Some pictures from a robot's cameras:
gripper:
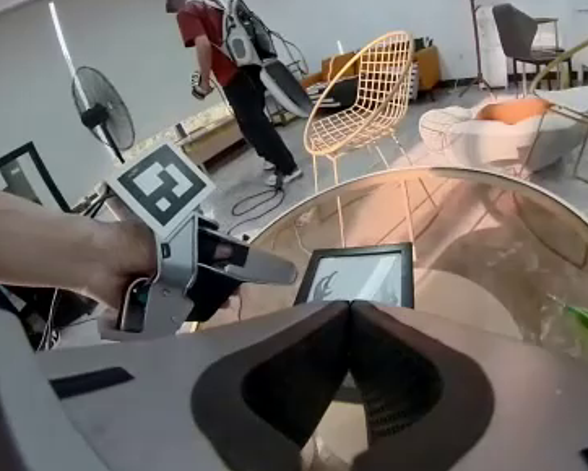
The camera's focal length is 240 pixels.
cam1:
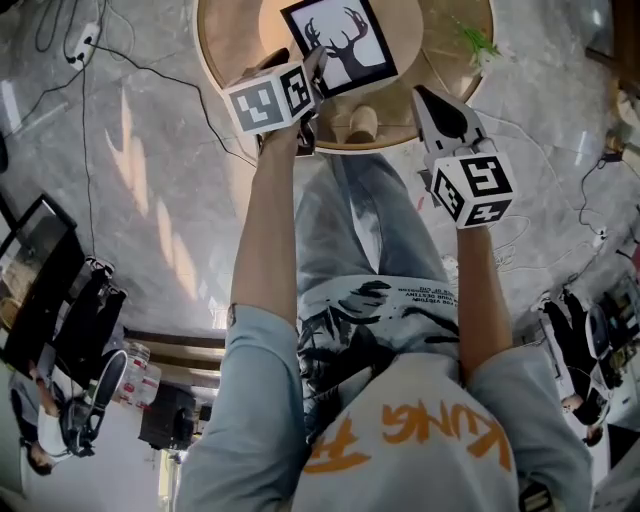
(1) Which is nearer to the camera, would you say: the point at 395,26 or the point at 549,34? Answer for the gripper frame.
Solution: Closer: the point at 549,34
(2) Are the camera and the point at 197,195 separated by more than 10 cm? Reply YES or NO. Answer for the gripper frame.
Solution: YES
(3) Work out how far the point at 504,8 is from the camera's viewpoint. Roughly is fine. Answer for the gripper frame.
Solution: About 86 cm from the camera.
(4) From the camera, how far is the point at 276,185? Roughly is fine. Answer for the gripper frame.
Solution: It's about 198 cm away.
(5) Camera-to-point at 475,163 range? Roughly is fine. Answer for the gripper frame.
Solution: Somewhere near 85 cm.
